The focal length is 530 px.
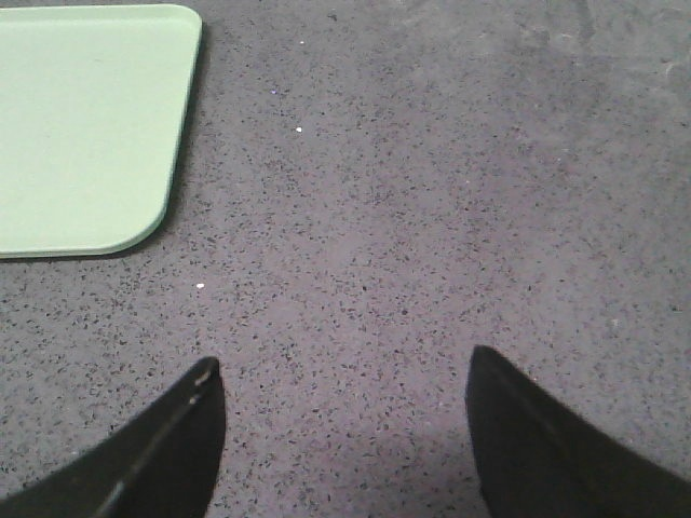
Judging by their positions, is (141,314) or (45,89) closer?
(141,314)

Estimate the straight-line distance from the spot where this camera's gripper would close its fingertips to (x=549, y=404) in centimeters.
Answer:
4.2

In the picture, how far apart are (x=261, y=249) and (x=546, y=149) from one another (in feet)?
0.684

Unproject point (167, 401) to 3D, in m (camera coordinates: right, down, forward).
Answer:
(-0.030, 0.027, 0.092)

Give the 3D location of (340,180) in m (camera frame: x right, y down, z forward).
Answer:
(-0.001, -0.044, 0.354)

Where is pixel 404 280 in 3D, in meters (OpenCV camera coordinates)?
(0.036, 0.019, 0.306)

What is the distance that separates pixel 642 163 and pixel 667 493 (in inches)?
13.79

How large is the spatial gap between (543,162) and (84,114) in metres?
0.328

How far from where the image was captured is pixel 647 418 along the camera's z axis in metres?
0.258

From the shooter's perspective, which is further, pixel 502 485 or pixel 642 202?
pixel 642 202

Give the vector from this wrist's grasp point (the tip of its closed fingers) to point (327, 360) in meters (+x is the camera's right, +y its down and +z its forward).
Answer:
(-0.011, 0.028, 0.160)

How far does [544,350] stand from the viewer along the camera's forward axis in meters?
0.279

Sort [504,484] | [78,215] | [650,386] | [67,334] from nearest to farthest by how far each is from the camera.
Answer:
[504,484], [650,386], [67,334], [78,215]

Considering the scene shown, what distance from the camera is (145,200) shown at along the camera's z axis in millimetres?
341

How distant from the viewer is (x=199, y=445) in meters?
0.094

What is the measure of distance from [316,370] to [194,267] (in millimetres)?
98

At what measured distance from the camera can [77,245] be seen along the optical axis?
12.20 inches

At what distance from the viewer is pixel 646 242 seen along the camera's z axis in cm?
32.1

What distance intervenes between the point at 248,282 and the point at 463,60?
0.262 m

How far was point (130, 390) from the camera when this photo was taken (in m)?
0.269

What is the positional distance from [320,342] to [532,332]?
0.373 feet

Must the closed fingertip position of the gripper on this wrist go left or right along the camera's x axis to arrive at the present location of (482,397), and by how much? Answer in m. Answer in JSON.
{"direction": "right", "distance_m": 0.024}

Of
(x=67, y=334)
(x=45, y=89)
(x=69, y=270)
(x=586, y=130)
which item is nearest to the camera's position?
(x=67, y=334)

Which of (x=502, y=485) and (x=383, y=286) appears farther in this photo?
(x=383, y=286)

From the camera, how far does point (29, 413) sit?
26.2 centimetres

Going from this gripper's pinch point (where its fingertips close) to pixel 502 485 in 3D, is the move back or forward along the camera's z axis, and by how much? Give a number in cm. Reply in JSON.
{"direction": "back", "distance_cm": 2.1}

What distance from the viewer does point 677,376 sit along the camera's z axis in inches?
10.64
